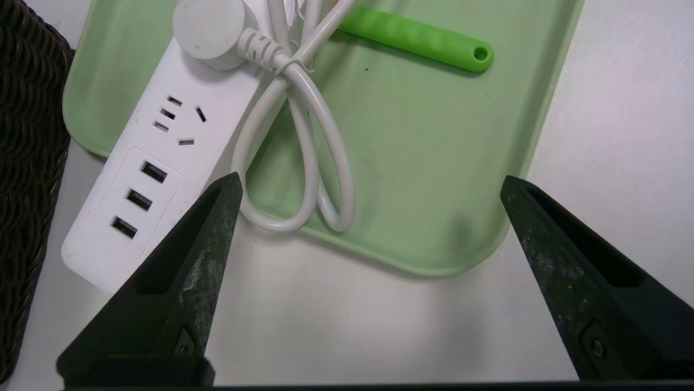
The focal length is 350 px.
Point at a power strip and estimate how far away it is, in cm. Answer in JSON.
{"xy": [169, 158], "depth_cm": 14.8}
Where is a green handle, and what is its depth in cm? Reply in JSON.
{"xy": [447, 46], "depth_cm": 16.3}
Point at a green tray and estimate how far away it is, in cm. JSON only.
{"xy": [439, 124], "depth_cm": 16.8}
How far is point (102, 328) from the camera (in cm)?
6.6
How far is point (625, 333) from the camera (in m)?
0.068
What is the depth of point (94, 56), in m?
0.218
